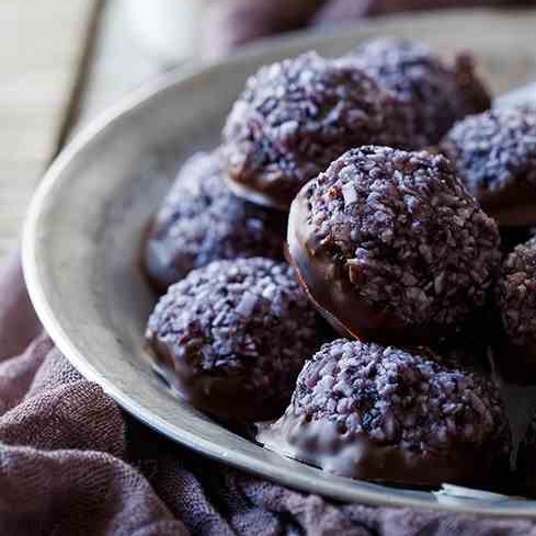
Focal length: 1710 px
**Question:** distance from camera to the chocolate macaroon at pixel <394, 418>?
**Answer:** ~30.4 cm

**Question:** How far away from the viewer does pixel <348, 317> sit?
**Answer:** ~31.8 cm

**Question:** What distance is pixel <454, 214> from the camera at?
**Answer:** ~32.0 cm

**Question:** Let me know the depth of pixel <148, 438>.
**Answer:** ~33.1 cm

**Question:** How far away does the chocolate dipped base at pixel <379, 456> sit from the point where this was shot?
**Answer:** ~30.3 cm

**Question:** What's the camera's distance to pixel <255, 394>?
**Answer:** ~33.3 cm

